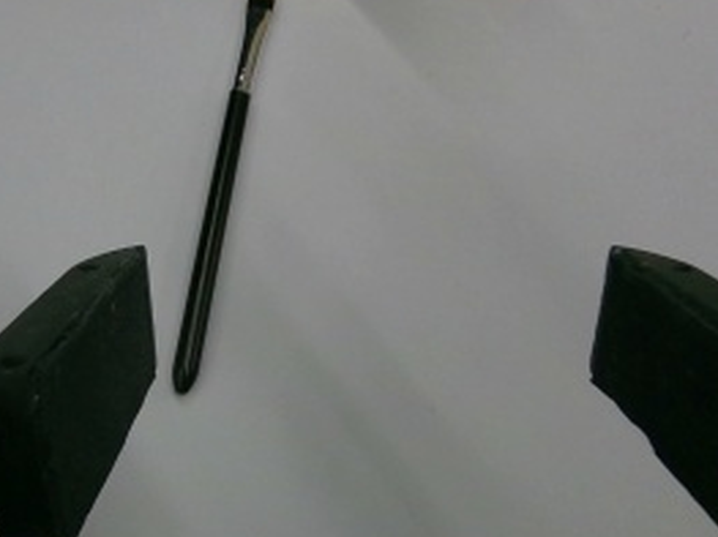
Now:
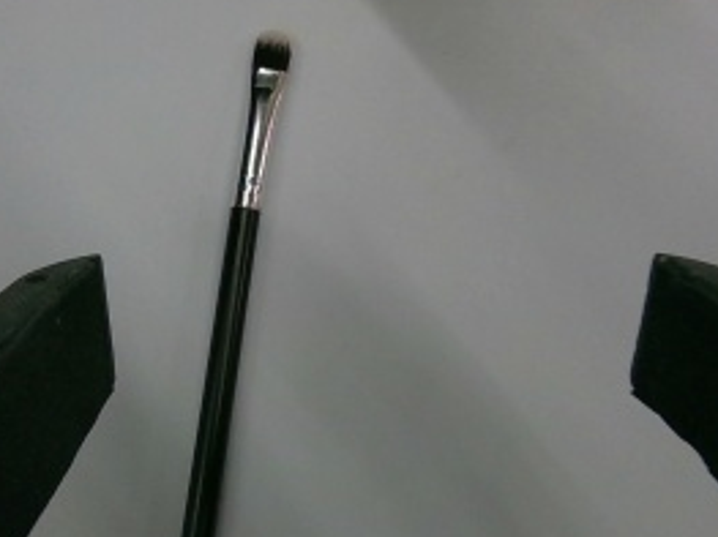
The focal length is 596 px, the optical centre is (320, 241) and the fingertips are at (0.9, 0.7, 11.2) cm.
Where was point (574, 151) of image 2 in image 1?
[482, 86]
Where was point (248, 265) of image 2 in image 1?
[241, 132]
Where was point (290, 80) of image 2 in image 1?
[274, 17]
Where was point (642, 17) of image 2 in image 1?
[528, 5]
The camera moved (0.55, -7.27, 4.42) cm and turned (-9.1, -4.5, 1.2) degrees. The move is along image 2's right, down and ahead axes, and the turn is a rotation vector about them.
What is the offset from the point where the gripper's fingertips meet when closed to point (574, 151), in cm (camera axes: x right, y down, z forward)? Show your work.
Same point in image 1: (482, 86)
Lens distortion: small
Corrected for the turn = (482, 86) rotated by (9.1, 4.5, -1.2) degrees = (540, -30)
Disparity in y = -30 - 151 = -181 px
Pixels from centre = -30 - 241 = -271 px
Depth = (focal length * move down - pixels from centre * move ahead) / disparity = (596 * (-7.27) - (-271) * 4.42) / (-181) = (-4332.92 - (-1197.82)) / (-181) = -3135.1 / (-181) = 17.3 cm
Right of the camera = (x - centre x) * depth / focal length = (574 - 320) * 17.3 / 596 = 7.4 cm
Down from the camera = (y - centre y) * depth / focal length = (151 - 241) * 17.3 / 596 = -2.6 cm
From the fingertips = (right, down, depth) - fingertips = (7.4, -2.6, 17.3) - (0.9, 0.7, 11.2) = (6.5, -3.3, 6.1) cm
Between the fingers? no
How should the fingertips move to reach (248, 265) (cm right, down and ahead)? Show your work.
Same point in image 1: (241, 132)
Lens distortion: small
Corrected for the turn = (241, 132) rotated by (9.1, 4.5, -1.2) degrees = (283, 33)
Disparity in y = 33 - 265 = -232 px
Pixels from centre = 33 - 241 = -208 px
Depth = (focal length * move down - pixels from centre * move ahead) / disparity = (596 * (-7.27) - (-208) * 4.42) / (-232) = (-4332.92 - (-919.36)) / (-232) = -3413.56 / (-232) = 14.7 cm
Right of the camera = (x - centre x) * depth / focal length = (248 - 320) * 14.7 / 596 = -1.8 cm
Down from the camera = (y - centre y) * depth / focal length = (265 - 241) * 14.7 / 596 = 0.6 cm
From the fingertips = (right, down, depth) - fingertips = (-1.8, 0.6, 14.7) - (0.9, 0.7, 11.2) = (-2.7, -0.1, 3.5) cm
Between the fingers? no
